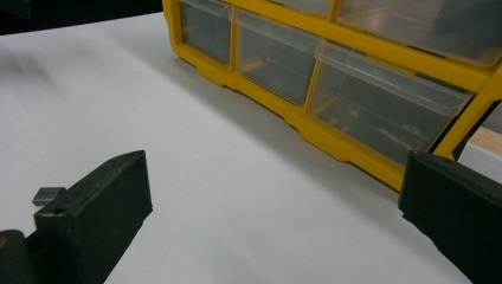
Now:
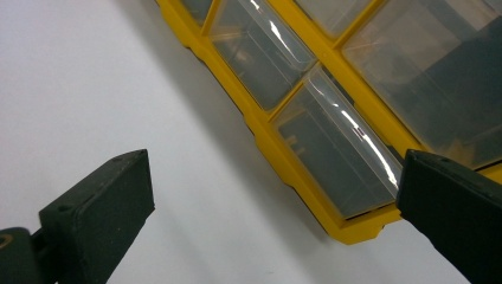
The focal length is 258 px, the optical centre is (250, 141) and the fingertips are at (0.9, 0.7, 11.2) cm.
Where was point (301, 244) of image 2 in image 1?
[373, 209]
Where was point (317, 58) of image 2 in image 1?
[320, 36]
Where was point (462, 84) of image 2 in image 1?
out of view
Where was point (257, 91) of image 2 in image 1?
[288, 93]
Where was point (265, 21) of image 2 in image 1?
[273, 32]
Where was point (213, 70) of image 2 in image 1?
[248, 93]
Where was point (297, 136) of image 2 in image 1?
[338, 118]
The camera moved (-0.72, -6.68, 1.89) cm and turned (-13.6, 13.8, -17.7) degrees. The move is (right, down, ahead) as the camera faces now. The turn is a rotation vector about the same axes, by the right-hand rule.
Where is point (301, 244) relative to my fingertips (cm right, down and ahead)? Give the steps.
Match in image 1: (373, 209)
Lens distortion: small
Corrected for the turn = (373, 209) rotated by (13.6, -13.8, 17.7) degrees = (286, 166)
Disparity in y = 166 - 244 = -78 px
Pixels from centre = 166 - 141 = 25 px
Depth = (focal length * move down - pixels from centre * move ahead) / disparity = (258 * (-6.68) - 25 * 1.89) / (-78) = (-1723.44 - 47.25) / (-78) = -1770.69 / (-78) = 22.7 cm
Right of the camera = (x - centre x) * depth / focal length = (301 - 250) * 22.7 / 258 = 4.5 cm
Down from the camera = (y - centre y) * depth / focal length = (244 - 141) * 22.7 / 258 = 9.1 cm
Offset = (right, down, depth) - fingertips = (4.5, 9.1, 22.7) - (0.9, 0.7, 11.2) = (3.6, 8.4, 11.5) cm
Between the fingers? no
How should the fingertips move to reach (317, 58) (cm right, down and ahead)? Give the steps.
Match in image 1: (320, 36)
Lens distortion: small
Corrected for the turn = (320, 36) rotated by (13.6, -13.8, 17.7) degrees = (301, -15)
Disparity in y = -15 - 58 = -73 px
Pixels from centre = -15 - 141 = -156 px
Depth = (focal length * move down - pixels from centre * move ahead) / disparity = (258 * (-6.68) - (-156) * 1.89) / (-73) = (-1723.44 - (-294.84)) / (-73) = -1428.6 / (-73) = 19.6 cm
Right of the camera = (x - centre x) * depth / focal length = (317 - 250) * 19.6 / 258 = 5.1 cm
Down from the camera = (y - centre y) * depth / focal length = (58 - 141) * 19.6 / 258 = -6.3 cm
Offset = (right, down, depth) - fingertips = (5.1, -6.3, 19.6) - (0.9, 0.7, 11.2) = (4.2, -7.0, 8.4) cm
Between the fingers? no
